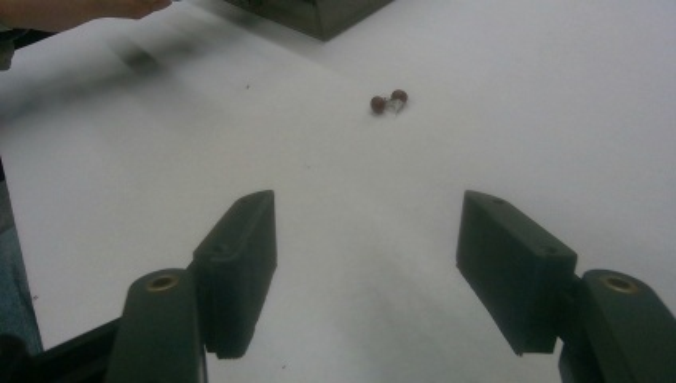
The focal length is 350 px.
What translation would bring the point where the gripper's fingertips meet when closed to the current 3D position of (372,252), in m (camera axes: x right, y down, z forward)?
(0.009, 0.025, 0.068)

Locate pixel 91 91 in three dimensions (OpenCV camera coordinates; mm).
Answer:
(-239, -97, 335)

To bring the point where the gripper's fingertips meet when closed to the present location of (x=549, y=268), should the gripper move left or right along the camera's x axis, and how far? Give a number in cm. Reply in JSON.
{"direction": "right", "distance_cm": 3.4}

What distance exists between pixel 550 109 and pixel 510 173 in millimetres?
63

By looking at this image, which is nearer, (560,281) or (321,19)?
(560,281)

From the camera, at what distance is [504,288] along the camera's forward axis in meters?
0.081

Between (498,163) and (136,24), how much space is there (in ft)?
1.464

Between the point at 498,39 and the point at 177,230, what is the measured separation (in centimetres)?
27.9

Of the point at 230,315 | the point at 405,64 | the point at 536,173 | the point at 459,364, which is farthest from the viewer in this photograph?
the point at 405,64

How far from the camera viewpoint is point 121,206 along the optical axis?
23.1 centimetres

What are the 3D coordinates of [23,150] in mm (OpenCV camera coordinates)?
(-266, -34, 291)

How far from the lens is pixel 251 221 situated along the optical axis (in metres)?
0.079

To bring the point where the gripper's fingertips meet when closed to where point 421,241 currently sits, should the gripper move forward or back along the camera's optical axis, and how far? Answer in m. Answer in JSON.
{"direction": "forward", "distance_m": 0.067}

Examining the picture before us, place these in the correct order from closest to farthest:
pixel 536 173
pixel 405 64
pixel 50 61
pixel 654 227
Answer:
1. pixel 654 227
2. pixel 536 173
3. pixel 405 64
4. pixel 50 61

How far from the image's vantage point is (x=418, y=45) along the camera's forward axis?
0.290m

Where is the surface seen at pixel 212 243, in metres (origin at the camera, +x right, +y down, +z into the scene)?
(-0.025, 0.011, 0.070)

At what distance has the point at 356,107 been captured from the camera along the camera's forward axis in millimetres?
253

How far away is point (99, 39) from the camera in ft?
1.352

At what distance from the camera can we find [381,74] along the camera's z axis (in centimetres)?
27.4

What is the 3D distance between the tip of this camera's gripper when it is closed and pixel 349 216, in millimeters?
84

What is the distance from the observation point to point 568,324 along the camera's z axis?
0.225ft

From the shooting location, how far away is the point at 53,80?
1.189 ft

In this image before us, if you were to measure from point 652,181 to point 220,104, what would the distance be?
0.946ft

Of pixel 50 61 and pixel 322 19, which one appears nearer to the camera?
pixel 322 19

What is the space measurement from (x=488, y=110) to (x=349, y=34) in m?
0.156

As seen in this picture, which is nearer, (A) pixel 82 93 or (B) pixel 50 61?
(A) pixel 82 93

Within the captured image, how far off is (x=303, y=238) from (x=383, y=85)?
0.140 meters
